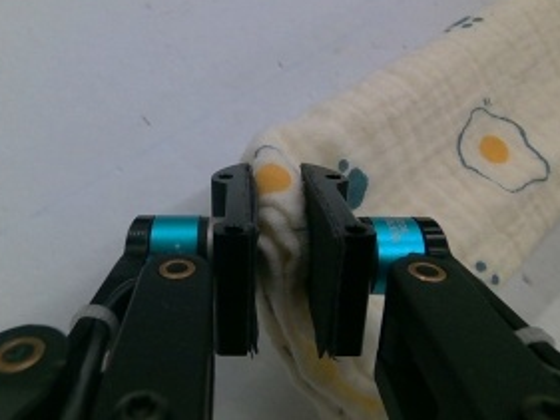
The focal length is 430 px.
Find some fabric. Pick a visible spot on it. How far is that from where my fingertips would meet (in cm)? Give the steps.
Where the fingertips would meet: pixel (270, 209), depth ≈ 11.4 cm
Fabric: pixel (477, 134), depth ≈ 13.8 cm
Ahead = object depth - fingertip depth = 13.8 - 11.4 = 2.4 cm
Right of the fingertips ≈ 6.9 cm
Down from the fingertips ≈ -2.2 cm
Distance = sqrt(ahead^2 + right^2 + down^2) = sqrt(2.4^2 + 6.9^2 + (-2.2)^2) = 7.6 cm
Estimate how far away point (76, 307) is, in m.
0.130
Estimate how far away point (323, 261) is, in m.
0.084
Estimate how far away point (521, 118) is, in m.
0.148
